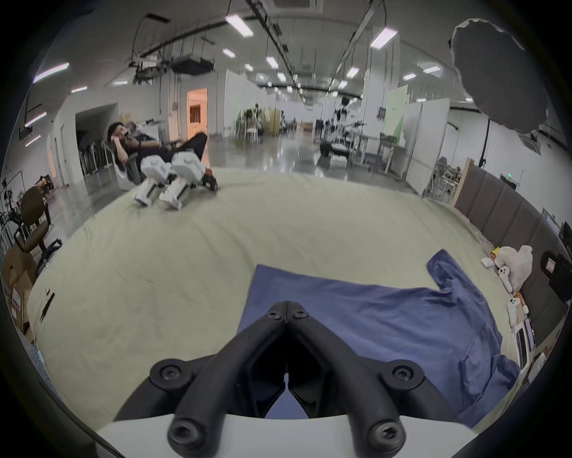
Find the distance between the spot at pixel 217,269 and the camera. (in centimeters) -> 30.9 cm.
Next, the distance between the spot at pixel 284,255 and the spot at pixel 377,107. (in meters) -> 6.058 m.
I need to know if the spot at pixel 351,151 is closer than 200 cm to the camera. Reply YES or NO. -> NO.
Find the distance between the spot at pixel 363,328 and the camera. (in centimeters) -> 22.0 cm.
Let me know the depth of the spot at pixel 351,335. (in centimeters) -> 21.0 cm.
